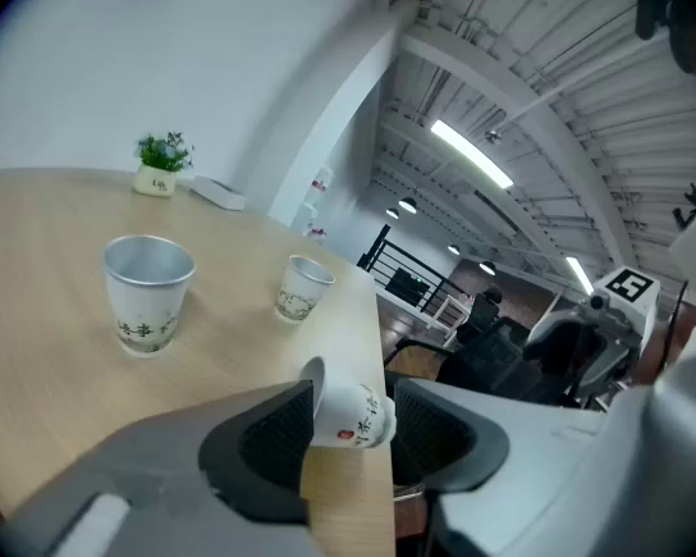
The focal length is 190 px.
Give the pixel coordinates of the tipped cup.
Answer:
(349, 415)

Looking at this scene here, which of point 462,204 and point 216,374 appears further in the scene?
point 462,204

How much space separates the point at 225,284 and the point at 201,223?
0.249m

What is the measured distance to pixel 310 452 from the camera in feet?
0.427

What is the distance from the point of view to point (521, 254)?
12.078 ft

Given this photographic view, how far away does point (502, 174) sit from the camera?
5.734ft

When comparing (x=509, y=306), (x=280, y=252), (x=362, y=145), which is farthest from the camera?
(x=509, y=306)

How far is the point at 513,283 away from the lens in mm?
3926

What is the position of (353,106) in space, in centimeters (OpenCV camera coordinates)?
(4.7, -137.9, 125.4)

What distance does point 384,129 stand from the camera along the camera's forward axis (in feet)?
11.073

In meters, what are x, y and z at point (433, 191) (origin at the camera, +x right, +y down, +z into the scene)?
(2.019, -2.074, 4.160)

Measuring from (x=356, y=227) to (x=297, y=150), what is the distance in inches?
157.03

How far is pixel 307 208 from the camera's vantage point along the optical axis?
182.3cm

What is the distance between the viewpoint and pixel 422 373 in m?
1.861

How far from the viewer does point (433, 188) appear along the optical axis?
163.31 inches

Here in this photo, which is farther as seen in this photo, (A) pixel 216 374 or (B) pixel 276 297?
(B) pixel 276 297

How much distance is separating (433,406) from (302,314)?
24.9 cm

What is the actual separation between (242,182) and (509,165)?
11.209 ft
